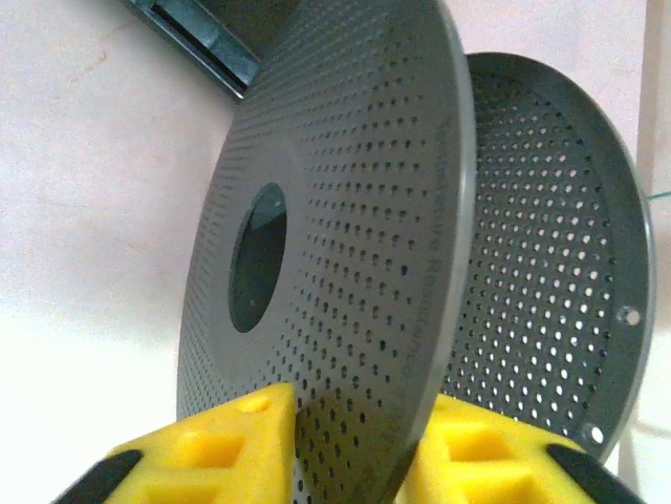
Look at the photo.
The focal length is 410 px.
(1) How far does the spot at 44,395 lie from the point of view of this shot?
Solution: 20.0 centimetres
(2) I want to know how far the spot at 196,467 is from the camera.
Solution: 7.0 centimetres
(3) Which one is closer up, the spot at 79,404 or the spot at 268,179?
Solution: the spot at 268,179
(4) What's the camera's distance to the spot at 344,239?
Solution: 9.5 centimetres
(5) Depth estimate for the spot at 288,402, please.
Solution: 8.5 centimetres
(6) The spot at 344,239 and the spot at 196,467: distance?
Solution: 5.3 centimetres
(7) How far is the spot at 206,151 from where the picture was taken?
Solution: 23.6 centimetres
